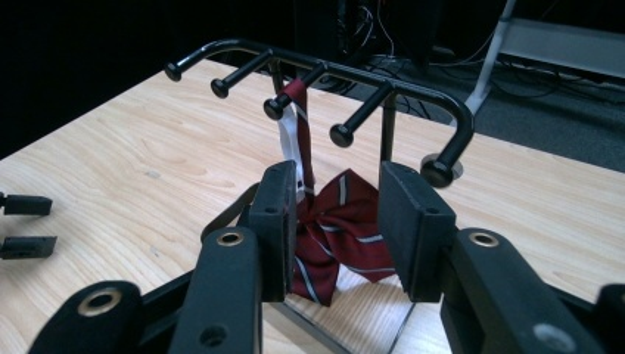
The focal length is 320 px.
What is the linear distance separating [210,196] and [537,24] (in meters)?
1.476

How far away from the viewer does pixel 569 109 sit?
146.1 centimetres

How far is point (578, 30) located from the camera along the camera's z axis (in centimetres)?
120.9

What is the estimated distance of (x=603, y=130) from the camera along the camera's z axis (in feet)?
4.423

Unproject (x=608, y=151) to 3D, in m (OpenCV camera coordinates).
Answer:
(1.175, -0.101, 1.262)

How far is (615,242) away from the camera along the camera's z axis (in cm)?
30.6

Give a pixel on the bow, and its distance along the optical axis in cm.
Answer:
[339, 221], 23.7 cm

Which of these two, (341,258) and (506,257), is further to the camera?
(341,258)

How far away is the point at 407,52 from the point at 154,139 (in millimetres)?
1524

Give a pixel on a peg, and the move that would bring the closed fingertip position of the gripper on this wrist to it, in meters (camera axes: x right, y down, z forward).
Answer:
(276,108), offset (-0.028, -0.043, 0.059)

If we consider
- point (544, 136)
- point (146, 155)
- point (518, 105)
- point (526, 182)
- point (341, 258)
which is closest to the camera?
point (341, 258)

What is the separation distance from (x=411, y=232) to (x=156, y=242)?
1.086 ft

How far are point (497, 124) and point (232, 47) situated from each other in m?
1.485

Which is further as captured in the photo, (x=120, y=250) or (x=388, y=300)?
(x=120, y=250)

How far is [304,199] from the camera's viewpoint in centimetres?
24.9

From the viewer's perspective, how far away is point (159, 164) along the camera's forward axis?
0.431 metres

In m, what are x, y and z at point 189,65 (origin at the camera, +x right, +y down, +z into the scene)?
(-0.085, -0.077, 0.221)

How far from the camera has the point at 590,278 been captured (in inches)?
11.16

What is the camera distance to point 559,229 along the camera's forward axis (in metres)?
0.320
